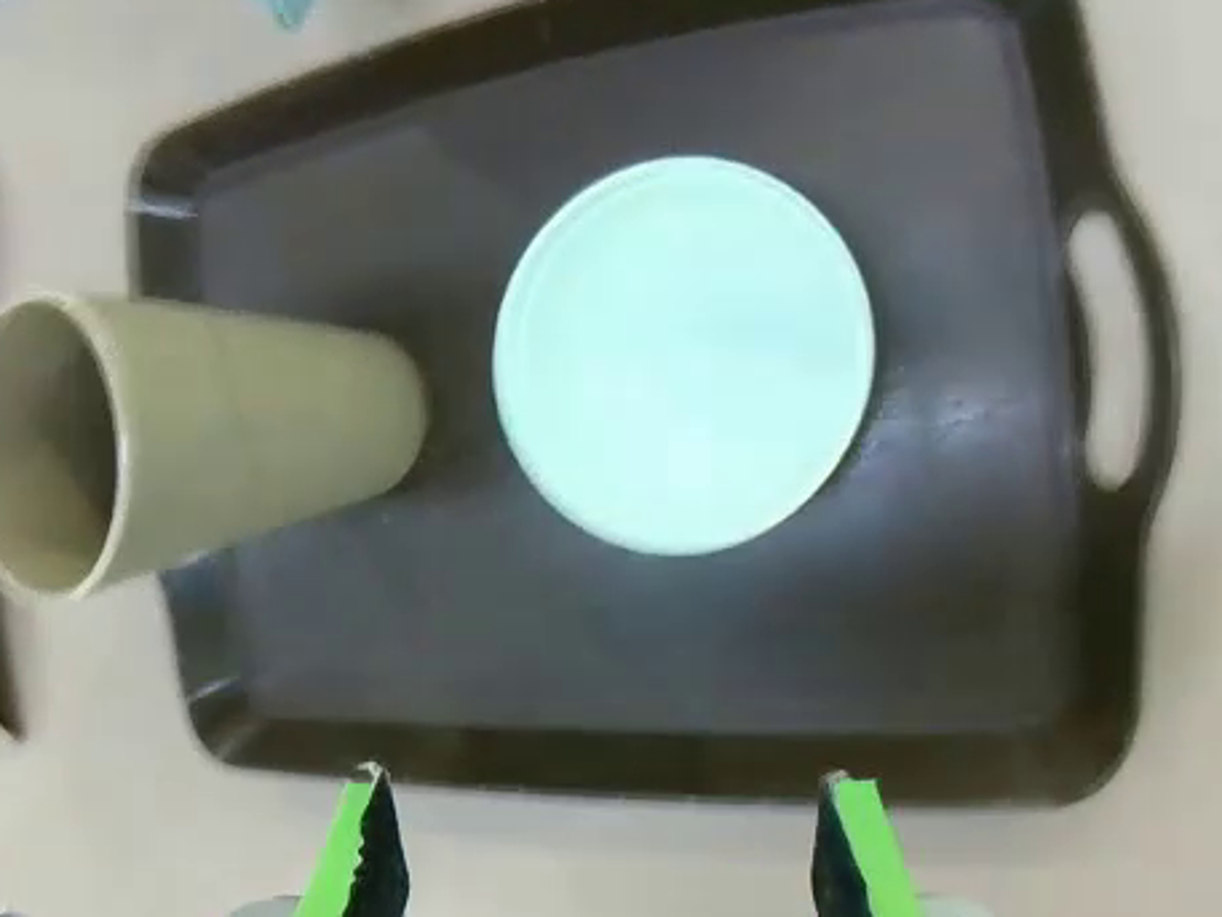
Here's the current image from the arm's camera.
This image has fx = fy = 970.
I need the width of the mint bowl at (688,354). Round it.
I'd put it at 11 centimetres.

